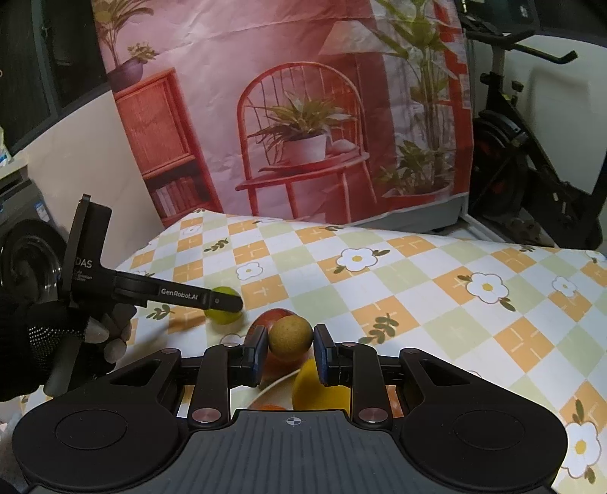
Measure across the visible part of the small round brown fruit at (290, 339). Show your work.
Actual span: about 2.3 cm
Endpoints: (290, 315), (290, 361)
Span in the image = 361 - 315 = 46 px
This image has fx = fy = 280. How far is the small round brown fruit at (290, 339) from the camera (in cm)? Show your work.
Depth = focal length * actual span / span in the image = 280 * 2.3 / 46 = 14.0 cm
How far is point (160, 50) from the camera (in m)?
0.571
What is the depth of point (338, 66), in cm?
70.6
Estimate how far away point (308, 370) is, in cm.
19.5
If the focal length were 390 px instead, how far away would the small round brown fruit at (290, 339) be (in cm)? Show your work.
Depth = focal length * actual span / span in the image = 390 * 2.3 / 46 = 19.5 cm
